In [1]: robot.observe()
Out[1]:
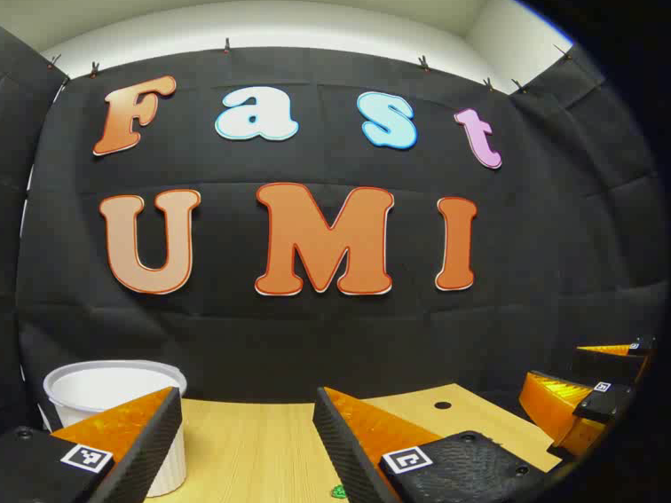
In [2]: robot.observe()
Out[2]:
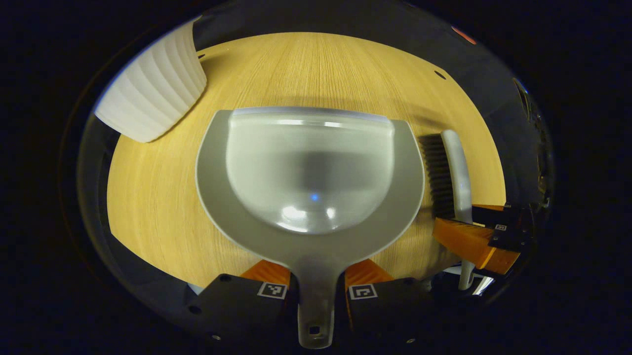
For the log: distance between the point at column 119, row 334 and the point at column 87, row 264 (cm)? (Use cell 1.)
23.5 cm

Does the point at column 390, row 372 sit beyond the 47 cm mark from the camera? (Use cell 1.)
yep

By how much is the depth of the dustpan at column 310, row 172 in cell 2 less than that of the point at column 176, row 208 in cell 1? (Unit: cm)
45.3 cm

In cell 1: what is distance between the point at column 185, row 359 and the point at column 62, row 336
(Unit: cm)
39.2 cm

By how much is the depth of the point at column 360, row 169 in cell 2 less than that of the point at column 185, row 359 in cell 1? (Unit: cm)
42.3 cm

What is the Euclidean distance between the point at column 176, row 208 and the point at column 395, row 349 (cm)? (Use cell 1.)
70.6 cm

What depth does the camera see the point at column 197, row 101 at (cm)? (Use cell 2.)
15.3 cm

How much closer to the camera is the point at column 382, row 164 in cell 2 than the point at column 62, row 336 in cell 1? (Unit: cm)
32.3 cm

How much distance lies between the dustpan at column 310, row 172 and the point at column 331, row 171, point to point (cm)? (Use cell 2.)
1.9 cm

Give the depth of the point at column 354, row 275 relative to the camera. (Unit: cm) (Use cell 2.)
8.3 cm

